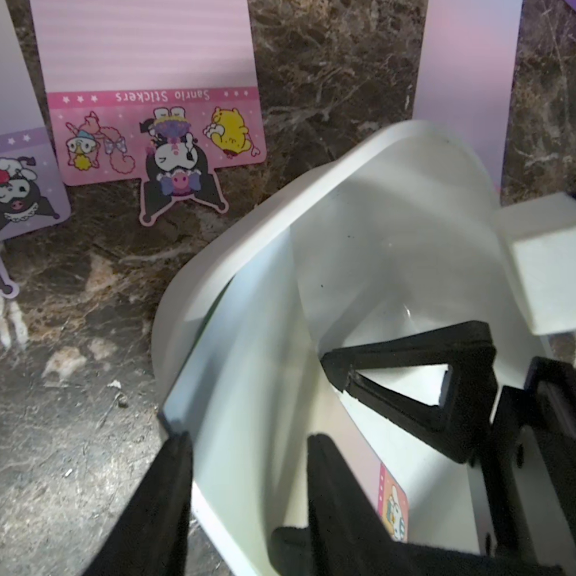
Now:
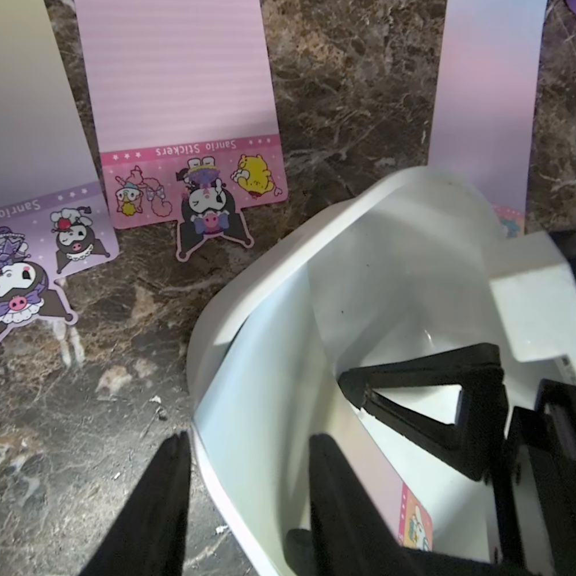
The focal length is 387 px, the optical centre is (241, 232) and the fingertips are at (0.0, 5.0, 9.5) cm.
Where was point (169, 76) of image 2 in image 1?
[132, 8]
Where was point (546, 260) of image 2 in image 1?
out of view
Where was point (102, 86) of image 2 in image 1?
[49, 12]
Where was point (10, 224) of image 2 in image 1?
out of view
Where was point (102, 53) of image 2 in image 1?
out of view
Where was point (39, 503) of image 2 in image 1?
out of view
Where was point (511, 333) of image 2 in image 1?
[533, 301]
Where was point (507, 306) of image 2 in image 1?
[530, 270]
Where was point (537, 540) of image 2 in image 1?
[552, 529]
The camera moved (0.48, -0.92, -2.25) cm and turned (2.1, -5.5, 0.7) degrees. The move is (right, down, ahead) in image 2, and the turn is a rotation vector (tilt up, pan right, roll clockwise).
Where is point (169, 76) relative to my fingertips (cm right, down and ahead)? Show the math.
Match in image 1: (132, 8)
Lens distortion: small
Corrected for the turn = (132, 8) rotated by (-2.1, 5.5, -0.7) degrees = (170, 32)
Parallax in y = 32 - 76 = -44 px
Pixels from centre = 32 - 232 = -200 px
Depth = (focal length × move down - pixels from centre × move ahead) / parallax = (387 × (-0.92) - (-200) × (-2.25)) / (-44) = (-356.04 - 450) / (-44) = -806.04 / (-44) = 18.3 cm
Right of the camera ≈ -3.4 cm
Down from the camera ≈ -6.9 cm
From the fingertips = (right, down, depth) - fingertips = (-3.4, -6.9, 18.3) - (0.0, 5.0, 9.5) = (-3.4, -11.9, 8.8) cm
Is that point where the fingertips would close? no
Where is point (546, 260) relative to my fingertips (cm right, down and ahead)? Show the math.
Match in image 1: out of view, so can't triangulate
Depth ≈ 10.2 cm
Right of the camera = (x - centre x) × depth / focal length = (546 - 241) × 10.2 / 387 = 8.0 cm
Down from the camera = (y - centre y) × depth / focal length = (260 - 232) × 10.2 / 387 = 0.7 cm
From the fingertips = (right, down, depth) - fingertips = (8.0, 0.7, 10.2) - (0.0, 5.0, 9.5) = (8.0, -4.3, 0.7) cm
Is that point where the fingertips would close? no
